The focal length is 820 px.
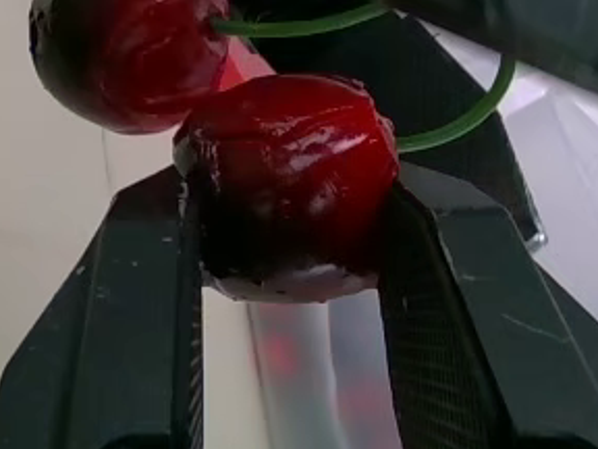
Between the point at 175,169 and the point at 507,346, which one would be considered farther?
the point at 175,169

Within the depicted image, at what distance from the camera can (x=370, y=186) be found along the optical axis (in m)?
0.09

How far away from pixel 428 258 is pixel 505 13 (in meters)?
0.03

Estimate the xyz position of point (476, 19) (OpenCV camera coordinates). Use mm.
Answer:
(19, -21, 85)

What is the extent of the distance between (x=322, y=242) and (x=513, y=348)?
0.03 meters

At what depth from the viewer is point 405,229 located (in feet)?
0.28

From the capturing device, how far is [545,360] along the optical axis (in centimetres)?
6.6

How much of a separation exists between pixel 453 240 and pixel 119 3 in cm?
5.3

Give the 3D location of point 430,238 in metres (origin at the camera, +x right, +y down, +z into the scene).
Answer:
(0.012, 0.001, 0.078)

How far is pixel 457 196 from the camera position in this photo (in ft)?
0.28

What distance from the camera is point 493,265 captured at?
74 millimetres

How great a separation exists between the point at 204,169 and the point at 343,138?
15 mm

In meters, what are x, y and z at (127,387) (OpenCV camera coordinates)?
(-0.013, 0.012, 0.062)

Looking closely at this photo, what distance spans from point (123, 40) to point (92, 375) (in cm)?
5.3

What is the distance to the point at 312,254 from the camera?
9.0 cm

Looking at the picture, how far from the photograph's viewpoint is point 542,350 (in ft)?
0.22

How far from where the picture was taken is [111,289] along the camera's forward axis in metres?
0.07

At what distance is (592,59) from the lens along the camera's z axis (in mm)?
84
